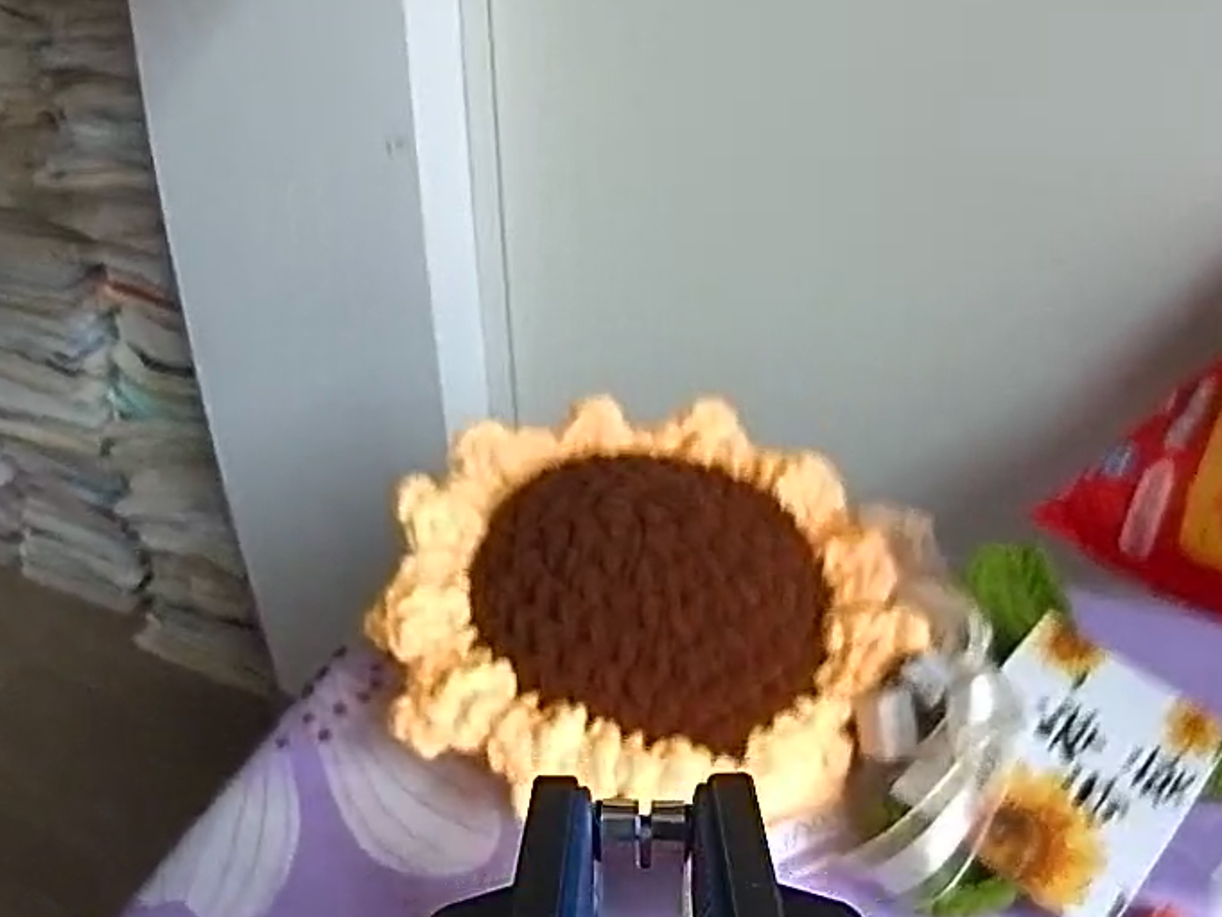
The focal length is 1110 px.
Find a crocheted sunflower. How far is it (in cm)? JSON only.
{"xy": [630, 611], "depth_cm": 36.9}
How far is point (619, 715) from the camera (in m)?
0.364
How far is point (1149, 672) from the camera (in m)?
0.432
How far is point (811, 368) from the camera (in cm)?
70.0
